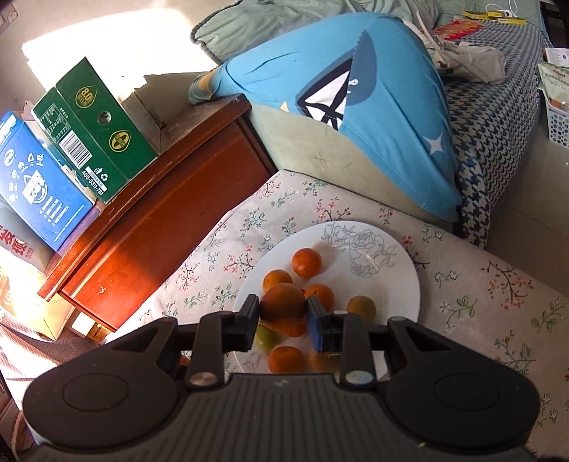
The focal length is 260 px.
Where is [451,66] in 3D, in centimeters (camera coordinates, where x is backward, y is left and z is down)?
(-28.6, -27.0, -27.3)

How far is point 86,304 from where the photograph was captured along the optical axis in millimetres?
374

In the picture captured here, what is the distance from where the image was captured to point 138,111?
0.406 metres

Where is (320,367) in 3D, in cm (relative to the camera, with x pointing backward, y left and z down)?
(-19.8, -3.3, 10.6)

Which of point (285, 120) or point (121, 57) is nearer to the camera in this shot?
point (285, 120)

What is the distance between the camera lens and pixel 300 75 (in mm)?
241

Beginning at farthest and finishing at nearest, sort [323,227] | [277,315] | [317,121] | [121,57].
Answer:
[121,57]
[323,227]
[317,121]
[277,315]

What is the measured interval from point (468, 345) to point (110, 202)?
46.1 cm

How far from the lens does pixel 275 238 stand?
365 mm

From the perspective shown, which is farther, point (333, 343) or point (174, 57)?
point (174, 57)

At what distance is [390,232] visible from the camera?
270 mm

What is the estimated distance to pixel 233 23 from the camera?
0.476 metres

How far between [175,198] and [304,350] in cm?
30.6

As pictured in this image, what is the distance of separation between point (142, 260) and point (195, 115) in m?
0.289

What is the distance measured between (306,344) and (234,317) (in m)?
0.161

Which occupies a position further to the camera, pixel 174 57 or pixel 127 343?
pixel 174 57

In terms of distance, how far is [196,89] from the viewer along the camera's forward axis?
0.531m

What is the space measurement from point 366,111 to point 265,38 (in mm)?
491

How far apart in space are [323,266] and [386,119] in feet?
0.547

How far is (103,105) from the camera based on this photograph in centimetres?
26.3

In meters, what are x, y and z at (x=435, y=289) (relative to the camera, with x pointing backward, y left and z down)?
(-0.211, -0.142, 0.046)

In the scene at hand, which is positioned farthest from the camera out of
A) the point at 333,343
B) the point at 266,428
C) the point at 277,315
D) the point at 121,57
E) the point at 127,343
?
the point at 121,57

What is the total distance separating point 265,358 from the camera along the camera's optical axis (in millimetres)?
246
